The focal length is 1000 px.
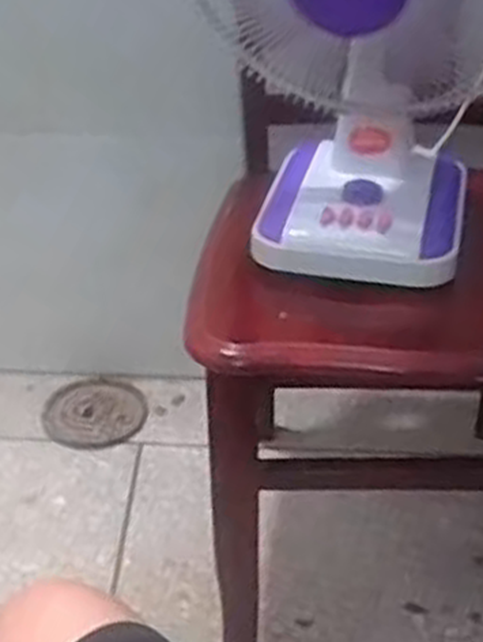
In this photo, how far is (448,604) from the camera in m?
1.190

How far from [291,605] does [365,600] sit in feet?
0.298

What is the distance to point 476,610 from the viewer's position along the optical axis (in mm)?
1185

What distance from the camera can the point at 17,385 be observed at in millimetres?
1515

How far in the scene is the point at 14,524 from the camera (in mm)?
1298

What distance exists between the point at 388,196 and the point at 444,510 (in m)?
0.498

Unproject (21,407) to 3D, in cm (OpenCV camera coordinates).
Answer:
(-32.5, 12.7, 148.4)

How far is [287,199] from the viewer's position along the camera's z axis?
0.977 metres

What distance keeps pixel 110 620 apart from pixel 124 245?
0.966 meters

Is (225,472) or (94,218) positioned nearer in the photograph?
(225,472)

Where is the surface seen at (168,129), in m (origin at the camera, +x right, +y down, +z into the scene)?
(-0.099, -0.258, 1.350)

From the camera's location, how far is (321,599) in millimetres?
1189

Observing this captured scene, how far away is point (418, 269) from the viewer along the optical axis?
935 mm

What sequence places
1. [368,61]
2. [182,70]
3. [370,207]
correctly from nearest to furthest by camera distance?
[368,61]
[370,207]
[182,70]

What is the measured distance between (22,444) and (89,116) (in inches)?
18.81

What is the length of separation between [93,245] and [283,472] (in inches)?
26.41

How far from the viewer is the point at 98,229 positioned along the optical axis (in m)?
1.518

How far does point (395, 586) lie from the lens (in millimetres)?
1211

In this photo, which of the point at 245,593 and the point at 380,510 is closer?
the point at 245,593

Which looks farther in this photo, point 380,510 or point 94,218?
point 94,218

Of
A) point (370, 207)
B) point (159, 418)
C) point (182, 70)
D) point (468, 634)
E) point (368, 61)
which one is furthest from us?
point (159, 418)

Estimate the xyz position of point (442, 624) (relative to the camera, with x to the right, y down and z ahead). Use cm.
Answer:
(23.1, 34.9, 116.5)

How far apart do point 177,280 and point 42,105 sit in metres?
0.328
